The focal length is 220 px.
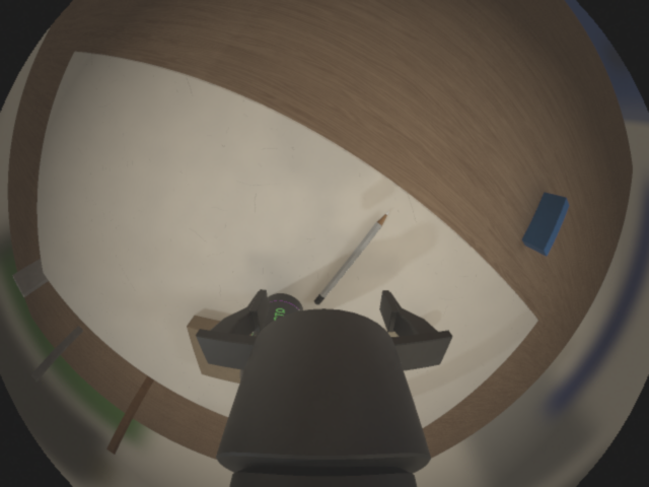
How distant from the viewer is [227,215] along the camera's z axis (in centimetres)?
20.0

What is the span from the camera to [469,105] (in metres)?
0.741

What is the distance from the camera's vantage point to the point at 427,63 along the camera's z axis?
0.678m

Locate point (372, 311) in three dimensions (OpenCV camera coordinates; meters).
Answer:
(0.057, 0.081, 0.243)

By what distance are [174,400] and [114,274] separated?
2250 millimetres

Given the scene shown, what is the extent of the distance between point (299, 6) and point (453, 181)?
1.113 meters

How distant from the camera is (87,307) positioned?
236mm

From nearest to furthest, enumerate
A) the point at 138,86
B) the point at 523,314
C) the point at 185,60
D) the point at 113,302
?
the point at 138,86 → the point at 113,302 → the point at 523,314 → the point at 185,60

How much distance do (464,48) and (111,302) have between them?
1607mm

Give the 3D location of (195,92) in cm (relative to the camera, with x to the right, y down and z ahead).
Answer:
(-13.1, -15.3, 15.6)

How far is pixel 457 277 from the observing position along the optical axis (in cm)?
23.6

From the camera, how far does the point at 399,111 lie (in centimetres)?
76.2

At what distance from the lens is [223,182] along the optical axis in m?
0.189

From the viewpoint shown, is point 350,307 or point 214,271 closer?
point 214,271

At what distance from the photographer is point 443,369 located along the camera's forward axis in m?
0.299

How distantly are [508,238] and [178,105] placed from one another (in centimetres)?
150.4

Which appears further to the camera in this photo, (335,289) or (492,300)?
(492,300)
